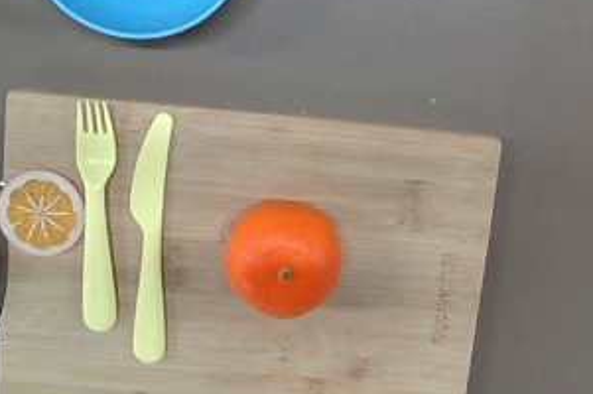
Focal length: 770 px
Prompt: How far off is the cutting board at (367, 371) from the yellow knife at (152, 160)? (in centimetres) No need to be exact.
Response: 21

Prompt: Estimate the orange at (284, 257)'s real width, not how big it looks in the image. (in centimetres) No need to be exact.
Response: 7

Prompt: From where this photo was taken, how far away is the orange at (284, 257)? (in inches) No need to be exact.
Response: 19

